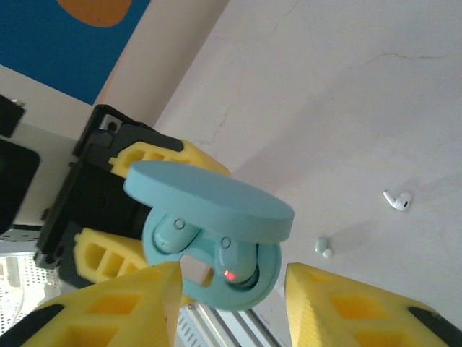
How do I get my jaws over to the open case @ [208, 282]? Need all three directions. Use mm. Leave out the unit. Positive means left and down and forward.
+9, +10, +6
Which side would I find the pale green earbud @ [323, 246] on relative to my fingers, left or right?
right
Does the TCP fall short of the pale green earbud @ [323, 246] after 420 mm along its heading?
no
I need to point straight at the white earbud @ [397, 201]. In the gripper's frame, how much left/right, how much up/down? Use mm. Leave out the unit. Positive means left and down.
-197, +108
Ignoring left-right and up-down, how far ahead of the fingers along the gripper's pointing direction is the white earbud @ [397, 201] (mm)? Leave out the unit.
219
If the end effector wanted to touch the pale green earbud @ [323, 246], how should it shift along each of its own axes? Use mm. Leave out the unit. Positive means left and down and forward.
-120, +183, +224
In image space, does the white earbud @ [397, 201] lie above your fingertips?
yes
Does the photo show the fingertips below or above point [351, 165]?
below
